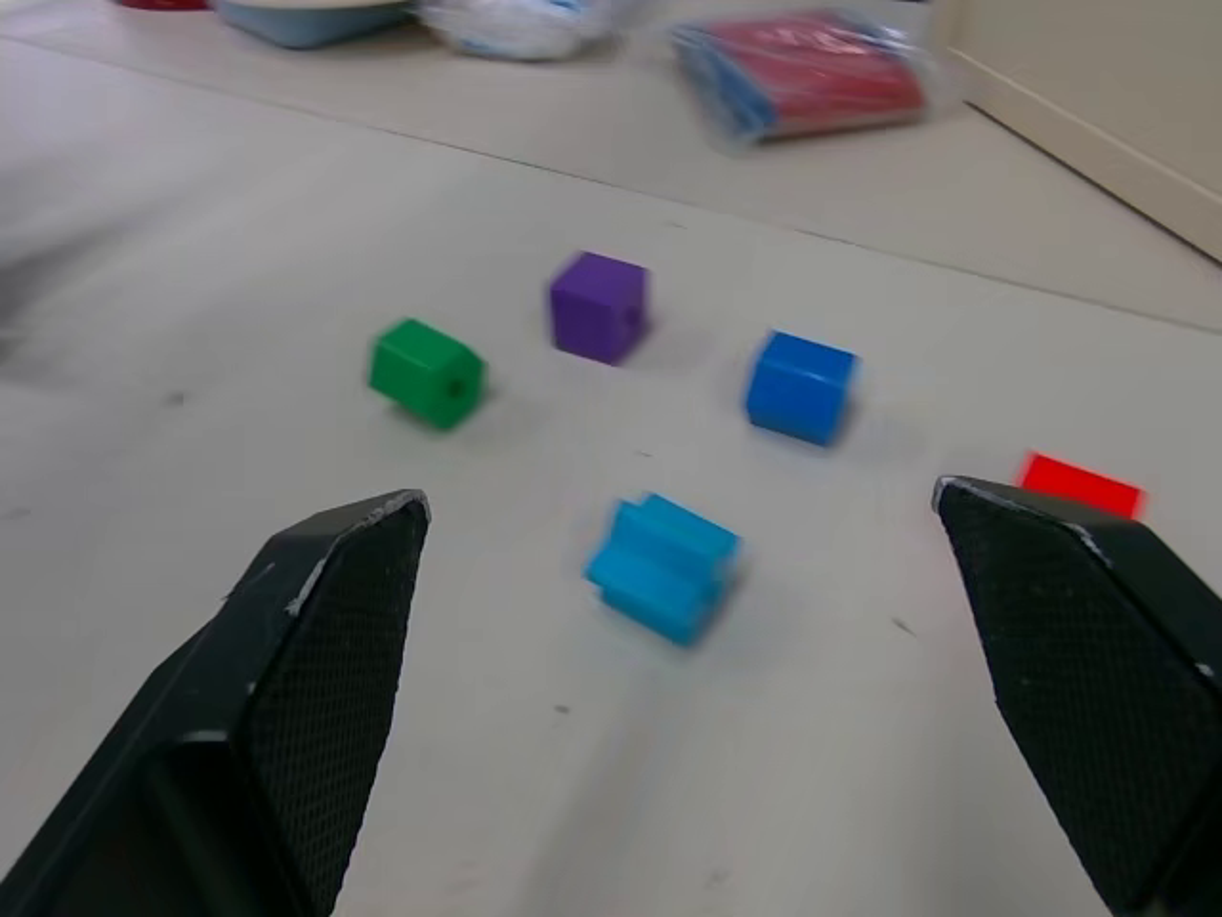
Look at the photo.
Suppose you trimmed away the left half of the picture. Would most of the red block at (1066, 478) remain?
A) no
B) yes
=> B
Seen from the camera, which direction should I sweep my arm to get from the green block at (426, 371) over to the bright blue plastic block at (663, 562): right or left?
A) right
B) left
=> A
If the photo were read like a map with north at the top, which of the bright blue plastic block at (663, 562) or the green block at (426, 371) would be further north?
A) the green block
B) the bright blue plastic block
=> A
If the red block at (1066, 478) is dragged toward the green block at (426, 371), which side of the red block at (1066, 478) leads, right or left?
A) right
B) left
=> B
